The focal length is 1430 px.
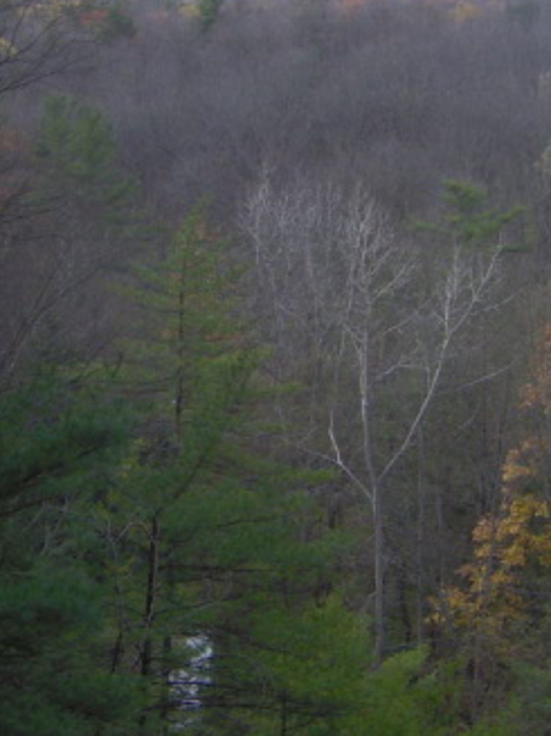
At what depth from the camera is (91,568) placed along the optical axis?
14414 millimetres

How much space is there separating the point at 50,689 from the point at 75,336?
12544mm

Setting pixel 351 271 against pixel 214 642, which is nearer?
pixel 214 642

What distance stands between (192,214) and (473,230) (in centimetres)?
2451

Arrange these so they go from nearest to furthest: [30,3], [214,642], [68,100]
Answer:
[30,3]
[214,642]
[68,100]

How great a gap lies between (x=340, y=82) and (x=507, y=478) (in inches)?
1469

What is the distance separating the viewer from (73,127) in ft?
124

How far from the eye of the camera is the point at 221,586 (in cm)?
1834

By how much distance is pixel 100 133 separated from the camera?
38.8 meters

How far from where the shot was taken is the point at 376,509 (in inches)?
1197

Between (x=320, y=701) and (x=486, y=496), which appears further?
(x=486, y=496)

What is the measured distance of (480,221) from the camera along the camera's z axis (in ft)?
145

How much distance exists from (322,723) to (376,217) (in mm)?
28286

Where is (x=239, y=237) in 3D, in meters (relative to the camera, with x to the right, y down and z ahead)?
(-1.15, -4.07, 44.96)

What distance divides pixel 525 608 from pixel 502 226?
50.5 ft

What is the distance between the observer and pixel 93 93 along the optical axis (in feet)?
199

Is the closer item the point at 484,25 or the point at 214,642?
the point at 214,642

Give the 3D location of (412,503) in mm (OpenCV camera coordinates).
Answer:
(3422, 3396, 36181)

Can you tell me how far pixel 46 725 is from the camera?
9961 mm

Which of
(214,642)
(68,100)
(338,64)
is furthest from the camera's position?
(338,64)

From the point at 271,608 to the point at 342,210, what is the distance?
93.3ft

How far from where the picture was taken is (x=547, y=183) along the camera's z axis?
2199 inches

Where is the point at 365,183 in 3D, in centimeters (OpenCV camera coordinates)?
(331, -686, 5406)
